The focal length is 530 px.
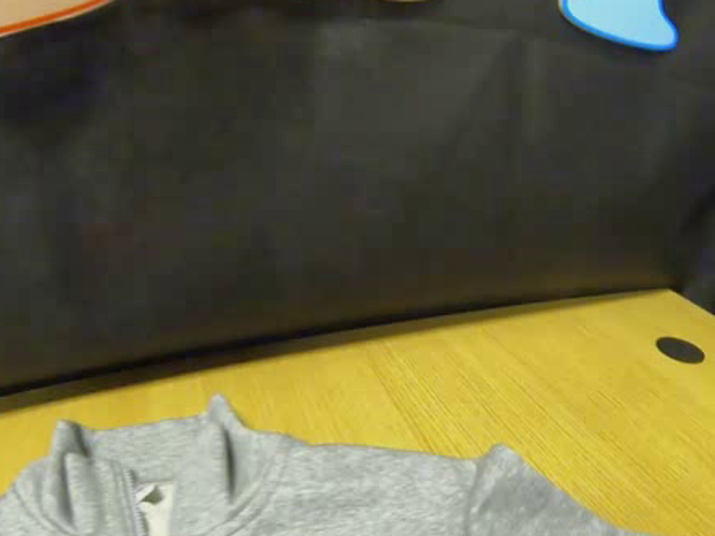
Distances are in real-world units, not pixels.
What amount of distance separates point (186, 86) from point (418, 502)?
1.028 ft

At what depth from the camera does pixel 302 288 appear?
0.388m

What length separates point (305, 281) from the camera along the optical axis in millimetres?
388

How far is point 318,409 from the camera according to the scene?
0.326 meters

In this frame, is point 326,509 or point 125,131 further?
point 125,131

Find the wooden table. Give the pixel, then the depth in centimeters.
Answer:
[567, 391], 34.6 centimeters

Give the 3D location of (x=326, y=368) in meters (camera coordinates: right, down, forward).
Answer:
(-0.023, 0.082, 0.370)

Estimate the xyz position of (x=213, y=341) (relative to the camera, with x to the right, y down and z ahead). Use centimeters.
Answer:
(-11.1, 5.8, 38.4)

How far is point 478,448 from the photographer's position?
0.288 m

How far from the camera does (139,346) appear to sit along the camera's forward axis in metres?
0.366

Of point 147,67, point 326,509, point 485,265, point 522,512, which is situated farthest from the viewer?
point 485,265

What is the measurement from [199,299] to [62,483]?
173 mm

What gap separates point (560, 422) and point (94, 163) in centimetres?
37.1

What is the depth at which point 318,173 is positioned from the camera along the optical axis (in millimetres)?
359

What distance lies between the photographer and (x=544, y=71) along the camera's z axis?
0.370 meters

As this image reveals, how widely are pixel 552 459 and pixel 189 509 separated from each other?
215 mm

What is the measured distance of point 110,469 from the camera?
25.4 cm

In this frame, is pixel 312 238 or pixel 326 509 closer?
pixel 326 509
